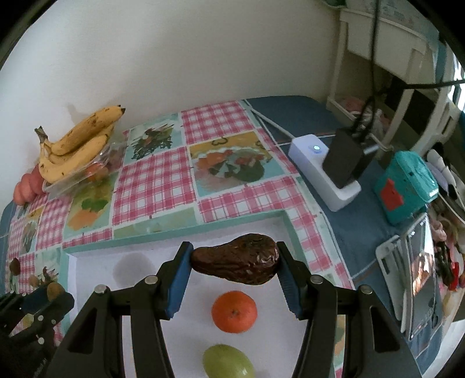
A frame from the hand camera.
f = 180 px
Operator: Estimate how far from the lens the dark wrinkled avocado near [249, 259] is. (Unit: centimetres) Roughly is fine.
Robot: Close to 9 cm.
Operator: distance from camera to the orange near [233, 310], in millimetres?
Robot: 120 mm from the camera.
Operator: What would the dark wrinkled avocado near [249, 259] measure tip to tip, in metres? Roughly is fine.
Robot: around 0.05 m
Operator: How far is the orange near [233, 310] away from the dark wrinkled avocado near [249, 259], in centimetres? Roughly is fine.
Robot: Roughly 6 cm in a straight line.
